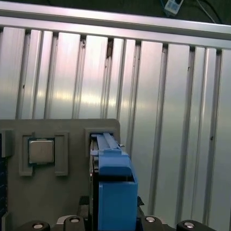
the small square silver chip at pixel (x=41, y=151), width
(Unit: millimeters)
Best guess: 31 mm.
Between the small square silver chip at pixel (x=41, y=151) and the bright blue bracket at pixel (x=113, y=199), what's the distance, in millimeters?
Close to 188 mm.
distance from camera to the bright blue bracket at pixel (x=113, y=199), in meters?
Somewhere near 0.112 m.
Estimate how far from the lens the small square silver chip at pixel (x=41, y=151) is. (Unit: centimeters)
I'd estimate 28.3 cm.
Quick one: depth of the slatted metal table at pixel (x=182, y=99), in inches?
The depth is 12.1 in.
